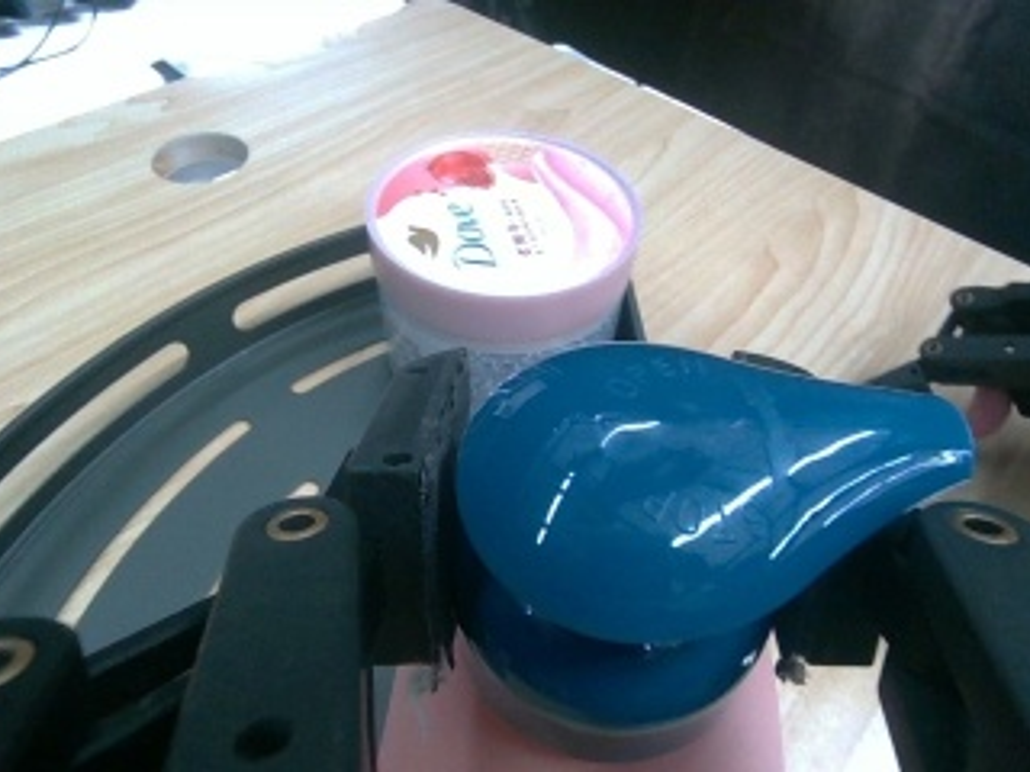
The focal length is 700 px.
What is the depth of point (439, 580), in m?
0.082
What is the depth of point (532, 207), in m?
0.245
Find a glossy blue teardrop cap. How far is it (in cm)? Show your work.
Position in the image: (690, 468)
Endpoints: (462, 460), (867, 536)
Size in the image = √((867 − 462)² + (536 − 460)²) = 412 px
True size ≈ 4.6 cm
Depth = focal length × true size ÷ size in the image = 700 × 4.6 ÷ 412 = 7.8 cm
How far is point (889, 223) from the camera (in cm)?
38.1
